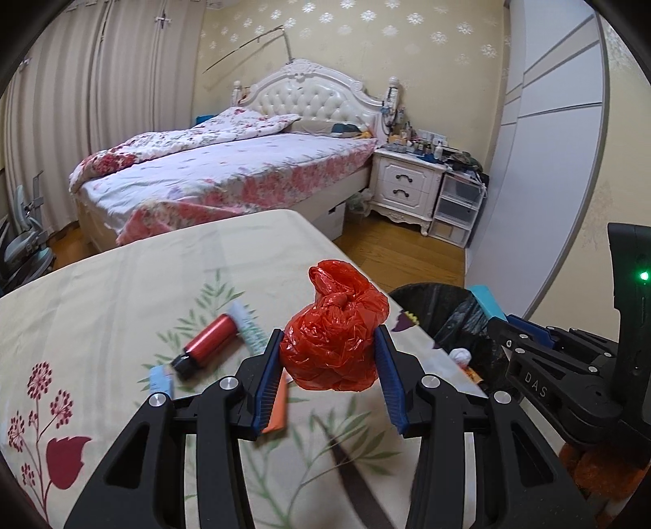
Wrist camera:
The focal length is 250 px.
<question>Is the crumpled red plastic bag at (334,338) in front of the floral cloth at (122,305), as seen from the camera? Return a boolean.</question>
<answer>true</answer>
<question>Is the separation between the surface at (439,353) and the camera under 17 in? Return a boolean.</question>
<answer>true</answer>
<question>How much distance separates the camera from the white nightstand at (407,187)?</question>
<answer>roughly 66.9 in</answer>
